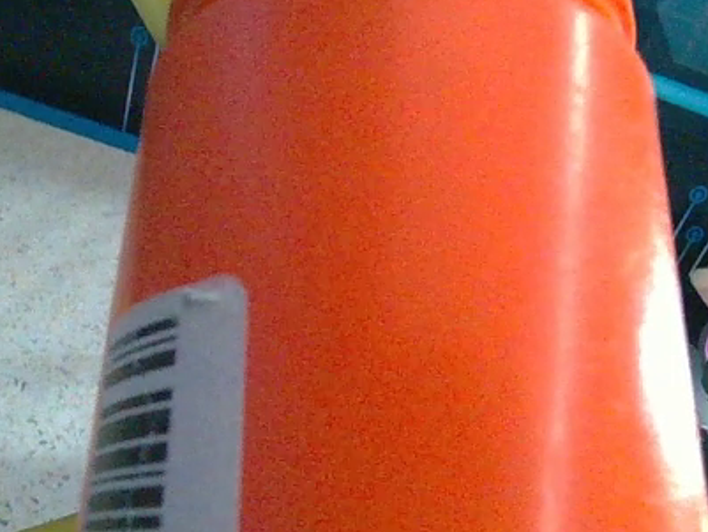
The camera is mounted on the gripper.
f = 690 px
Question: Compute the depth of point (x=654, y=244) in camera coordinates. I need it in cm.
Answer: Its depth is about 5.7 centimeters.

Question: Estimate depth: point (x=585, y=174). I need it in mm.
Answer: It's 53 millimeters away.

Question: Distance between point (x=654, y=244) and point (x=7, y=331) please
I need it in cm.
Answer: Just about 41.5 centimeters.

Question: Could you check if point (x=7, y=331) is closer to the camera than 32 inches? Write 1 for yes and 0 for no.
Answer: 1

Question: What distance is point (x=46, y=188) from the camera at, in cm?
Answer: 54.8 centimeters from the camera.

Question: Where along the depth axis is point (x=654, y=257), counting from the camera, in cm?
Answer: Depth: 5.7 centimeters.

